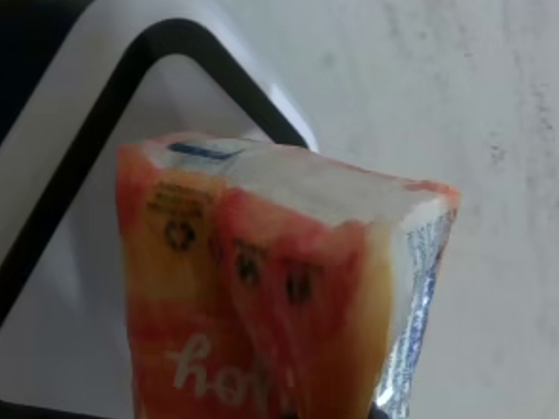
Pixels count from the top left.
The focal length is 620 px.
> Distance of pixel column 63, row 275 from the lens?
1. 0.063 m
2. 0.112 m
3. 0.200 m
2
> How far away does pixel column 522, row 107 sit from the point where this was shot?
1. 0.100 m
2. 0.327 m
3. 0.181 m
3
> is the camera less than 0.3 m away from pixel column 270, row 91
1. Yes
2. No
1
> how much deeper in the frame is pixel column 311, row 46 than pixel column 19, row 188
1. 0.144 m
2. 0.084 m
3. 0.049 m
2
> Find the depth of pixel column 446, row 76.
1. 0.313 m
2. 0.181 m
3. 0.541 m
2
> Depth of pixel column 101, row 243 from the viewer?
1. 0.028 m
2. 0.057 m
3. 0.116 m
3
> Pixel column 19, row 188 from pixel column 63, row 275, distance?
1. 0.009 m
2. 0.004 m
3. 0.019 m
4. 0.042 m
3
